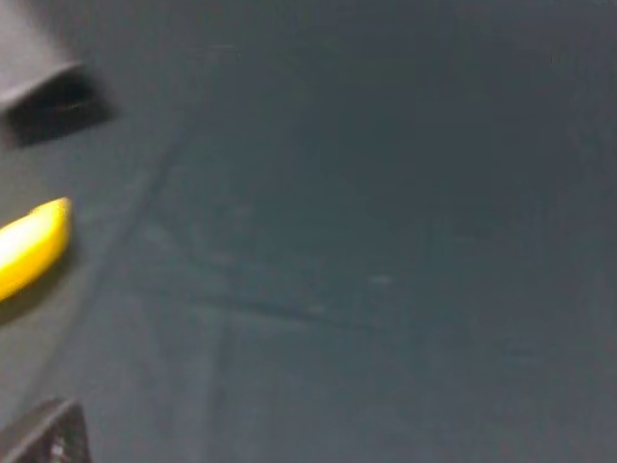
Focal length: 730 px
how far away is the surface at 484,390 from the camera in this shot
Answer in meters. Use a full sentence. In camera coordinates, the surface at 484,390 has a depth of 0.393 m.
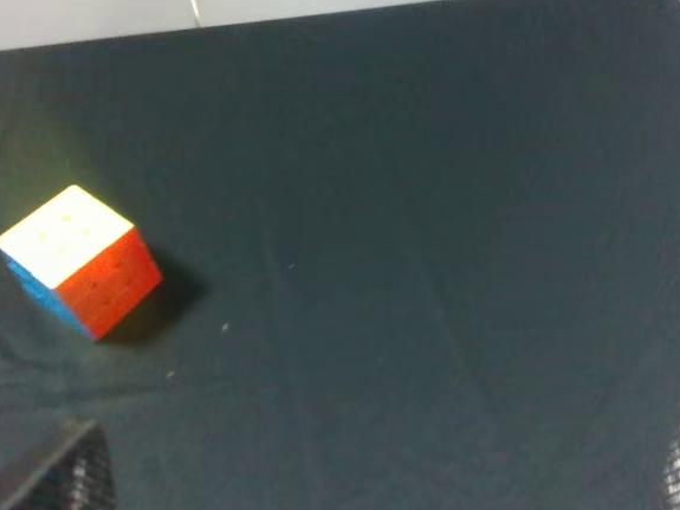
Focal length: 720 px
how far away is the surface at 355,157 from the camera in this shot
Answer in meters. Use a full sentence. In camera coordinates, the surface at 355,157 has a depth of 0.530 m.
